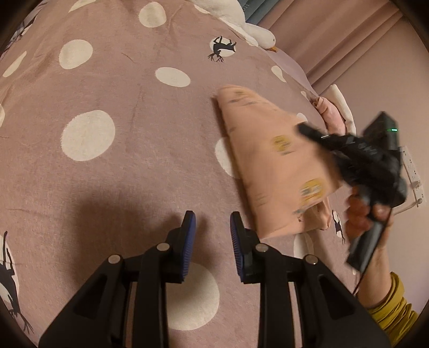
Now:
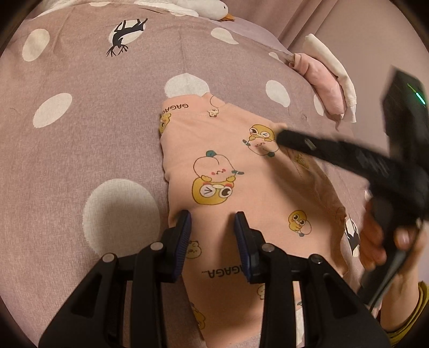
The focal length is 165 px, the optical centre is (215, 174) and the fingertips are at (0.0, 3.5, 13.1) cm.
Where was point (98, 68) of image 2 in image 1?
[205, 65]
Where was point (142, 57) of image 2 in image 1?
[235, 73]
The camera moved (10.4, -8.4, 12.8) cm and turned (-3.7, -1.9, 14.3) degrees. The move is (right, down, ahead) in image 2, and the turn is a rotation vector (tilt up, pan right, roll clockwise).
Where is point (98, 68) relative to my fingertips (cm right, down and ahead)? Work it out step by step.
In image 1: (205, 65)
Lens distortion: too large to triangulate
Depth by eye ~ 15.9 cm
Right of the camera ~ -17.4 cm
Down from the camera ~ -15.9 cm
From the fingertips = (right, down, depth) - fingertips = (-17.4, -15.9, 15.9) - (0.0, 3.5, 13.1) = (-17.4, -19.4, 2.8) cm
Between the fingers? no
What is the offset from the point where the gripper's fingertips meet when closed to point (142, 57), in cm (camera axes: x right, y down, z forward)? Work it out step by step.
In image 1: (235, 73)
Lens distortion: too large to triangulate
Depth by eye ~ 18.8 cm
Right of the camera ~ -11.2 cm
Down from the camera ~ -18.3 cm
From the fingertips = (right, down, depth) - fingertips = (-11.2, -18.3, 18.8) - (0.0, 3.5, 13.1) = (-11.2, -21.8, 5.7) cm
Between the fingers? no
